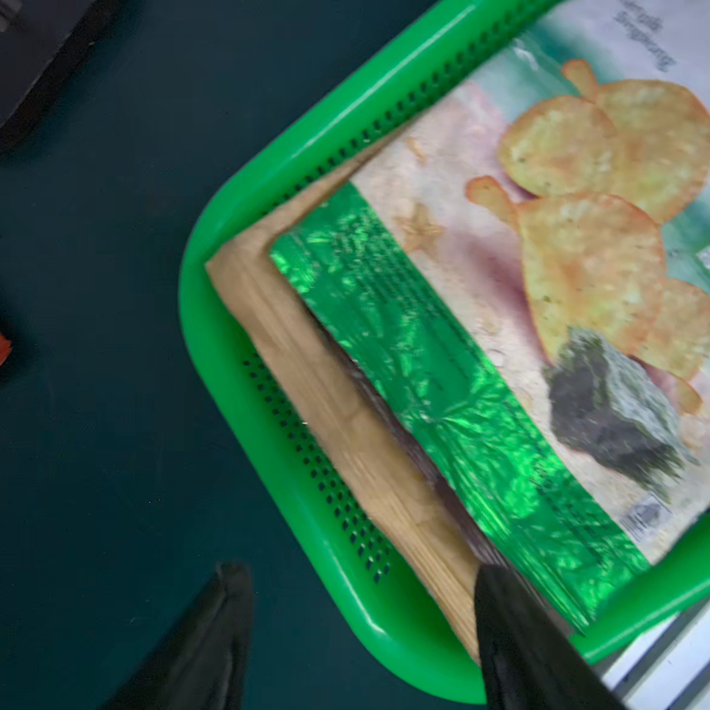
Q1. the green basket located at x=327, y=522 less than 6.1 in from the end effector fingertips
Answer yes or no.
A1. yes

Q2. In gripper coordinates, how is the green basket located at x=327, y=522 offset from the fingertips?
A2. left by 0.7 in, down by 2.6 in, forward by 3.1 in

